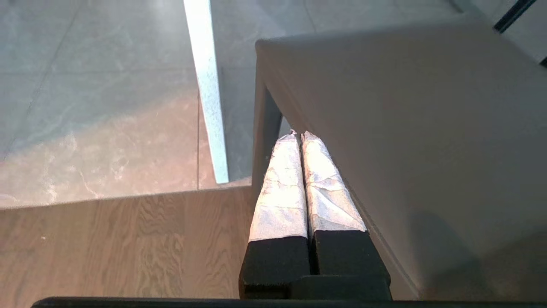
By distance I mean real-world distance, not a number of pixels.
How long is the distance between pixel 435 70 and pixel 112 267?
0.85 meters

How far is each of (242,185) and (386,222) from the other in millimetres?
714

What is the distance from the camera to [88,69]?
1160 mm

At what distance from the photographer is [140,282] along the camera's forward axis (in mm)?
722

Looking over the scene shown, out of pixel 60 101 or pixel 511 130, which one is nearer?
pixel 511 130

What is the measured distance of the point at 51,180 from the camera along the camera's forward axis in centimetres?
85.8

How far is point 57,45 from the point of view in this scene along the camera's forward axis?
48.35 inches

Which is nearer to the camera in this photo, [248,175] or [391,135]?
[391,135]

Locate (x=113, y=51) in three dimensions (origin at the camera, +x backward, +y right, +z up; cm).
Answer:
(-124.1, -72.8, 47.2)

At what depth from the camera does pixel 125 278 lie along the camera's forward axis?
724 millimetres

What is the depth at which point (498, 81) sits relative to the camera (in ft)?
1.21

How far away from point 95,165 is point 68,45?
27.95 inches

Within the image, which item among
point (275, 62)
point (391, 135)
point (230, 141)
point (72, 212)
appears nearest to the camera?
point (391, 135)

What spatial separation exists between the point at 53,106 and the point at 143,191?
53.6 cm

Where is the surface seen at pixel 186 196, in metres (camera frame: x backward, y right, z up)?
(-0.871, -0.275, -0.126)

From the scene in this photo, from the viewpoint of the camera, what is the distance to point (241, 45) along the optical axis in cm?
135.7

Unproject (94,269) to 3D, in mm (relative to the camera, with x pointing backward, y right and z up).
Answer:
(-729, -478, -299)

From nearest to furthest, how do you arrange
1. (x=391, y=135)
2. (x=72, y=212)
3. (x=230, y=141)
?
1. (x=391, y=135)
2. (x=72, y=212)
3. (x=230, y=141)

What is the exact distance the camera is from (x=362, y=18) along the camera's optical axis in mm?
1611

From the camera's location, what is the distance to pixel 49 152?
91.5 centimetres

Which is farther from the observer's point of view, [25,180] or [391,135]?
[25,180]

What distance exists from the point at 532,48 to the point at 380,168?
166.3 cm

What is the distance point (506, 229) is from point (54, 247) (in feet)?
3.18
